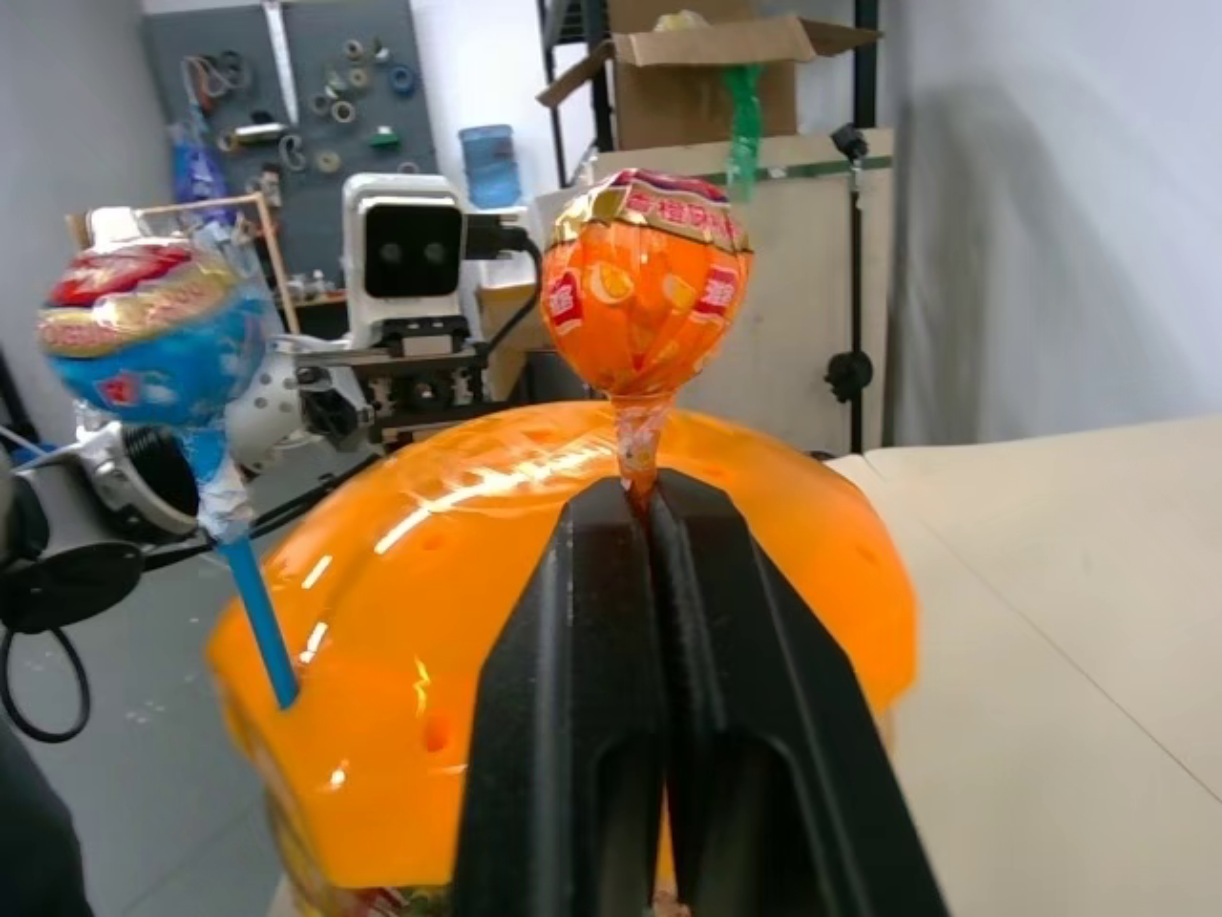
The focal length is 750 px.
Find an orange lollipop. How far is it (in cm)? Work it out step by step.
Location: (646, 266)
Opposite edges: (542, 280), (706, 360)
Span in the image = √((706 - 542)² + (360 - 280)²) = 182 px
Physical span ≈ 2.3 cm
Distance = focal length × physical span / span in the image = 750 × 2.3 / 182 = 9.5 cm
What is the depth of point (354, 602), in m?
0.130
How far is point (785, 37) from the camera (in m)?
0.955
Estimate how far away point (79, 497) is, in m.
0.335
